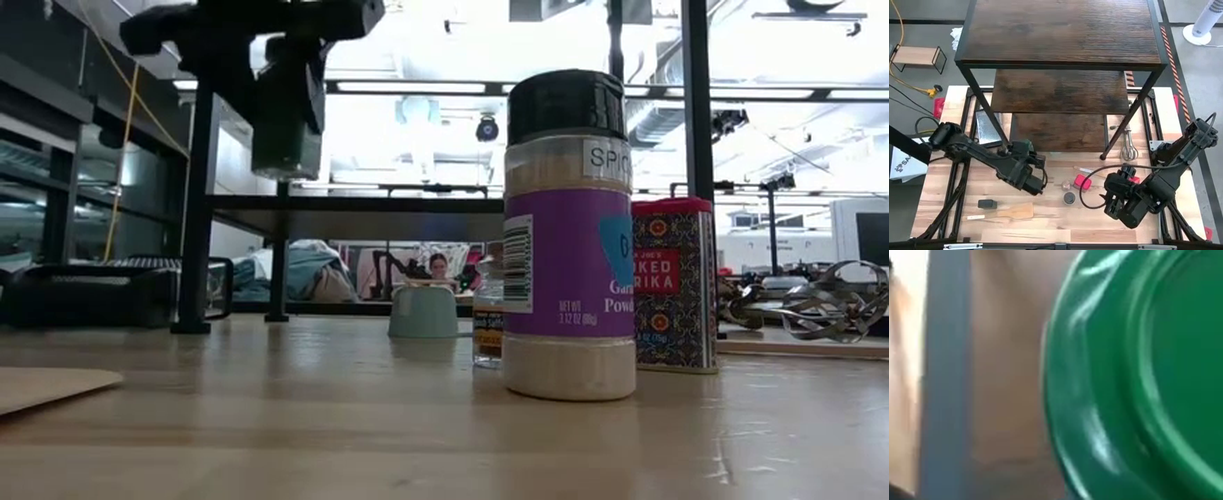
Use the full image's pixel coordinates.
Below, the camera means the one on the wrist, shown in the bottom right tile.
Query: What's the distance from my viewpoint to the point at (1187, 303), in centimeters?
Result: That's 6.5 centimeters.
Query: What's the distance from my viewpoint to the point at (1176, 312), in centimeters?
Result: That's 6.5 centimeters.
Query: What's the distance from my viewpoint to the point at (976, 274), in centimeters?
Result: That's 37.1 centimeters.
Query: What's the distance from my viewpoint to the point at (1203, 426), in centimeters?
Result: That's 5.8 centimeters.
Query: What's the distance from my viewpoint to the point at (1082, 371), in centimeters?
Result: That's 6.5 centimeters.
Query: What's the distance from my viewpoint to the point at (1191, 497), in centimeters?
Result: That's 5.5 centimeters.
